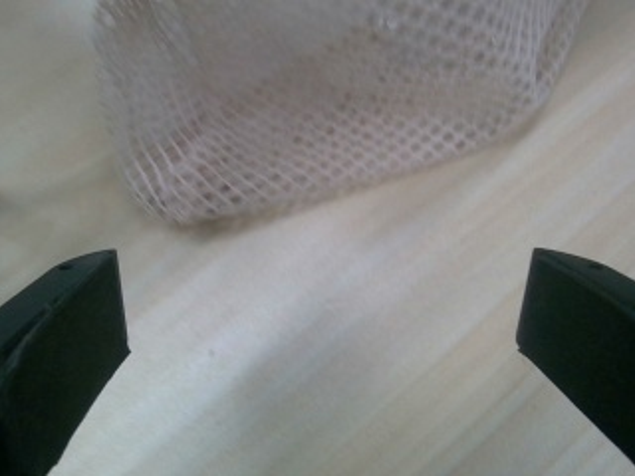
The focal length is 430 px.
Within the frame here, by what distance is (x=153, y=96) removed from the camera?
176mm

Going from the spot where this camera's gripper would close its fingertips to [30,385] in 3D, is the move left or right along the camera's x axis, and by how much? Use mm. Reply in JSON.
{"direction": "left", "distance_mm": 40}

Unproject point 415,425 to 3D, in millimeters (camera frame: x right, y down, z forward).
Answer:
(33, 64, 151)

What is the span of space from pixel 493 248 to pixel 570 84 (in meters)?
0.089

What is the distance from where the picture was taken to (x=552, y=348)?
0.090 meters

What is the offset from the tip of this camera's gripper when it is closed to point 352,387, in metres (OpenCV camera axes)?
(0.013, 0.046, 0.042)

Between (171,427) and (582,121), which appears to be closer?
(171,427)

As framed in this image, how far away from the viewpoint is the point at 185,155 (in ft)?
0.564

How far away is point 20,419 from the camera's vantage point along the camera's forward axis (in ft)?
0.182

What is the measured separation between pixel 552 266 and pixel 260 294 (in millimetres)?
107

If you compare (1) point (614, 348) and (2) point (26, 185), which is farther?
(2) point (26, 185)

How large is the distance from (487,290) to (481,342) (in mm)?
20

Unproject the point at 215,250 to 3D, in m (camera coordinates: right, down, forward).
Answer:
(-0.043, 0.005, 0.175)

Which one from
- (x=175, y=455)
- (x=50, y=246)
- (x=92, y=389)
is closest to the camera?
(x=92, y=389)

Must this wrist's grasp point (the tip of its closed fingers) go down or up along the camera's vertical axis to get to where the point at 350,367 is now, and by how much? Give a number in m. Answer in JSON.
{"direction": "down", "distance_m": 0.040}

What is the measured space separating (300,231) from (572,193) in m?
0.109

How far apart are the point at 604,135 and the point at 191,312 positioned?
18.5 centimetres

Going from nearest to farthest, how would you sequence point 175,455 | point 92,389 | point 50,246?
1. point 92,389
2. point 175,455
3. point 50,246

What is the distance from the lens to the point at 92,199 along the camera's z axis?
0.606 feet

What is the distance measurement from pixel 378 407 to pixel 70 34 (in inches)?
9.41

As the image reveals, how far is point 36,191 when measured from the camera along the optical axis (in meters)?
0.186

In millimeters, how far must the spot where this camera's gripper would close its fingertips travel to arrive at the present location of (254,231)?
70

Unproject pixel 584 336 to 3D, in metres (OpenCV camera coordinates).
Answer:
(0.048, 0.018, 0.082)

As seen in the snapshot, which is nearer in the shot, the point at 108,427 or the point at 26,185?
the point at 108,427

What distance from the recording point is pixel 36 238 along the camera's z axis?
178 millimetres

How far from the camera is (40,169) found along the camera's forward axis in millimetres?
190

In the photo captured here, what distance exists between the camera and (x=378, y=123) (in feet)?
0.612
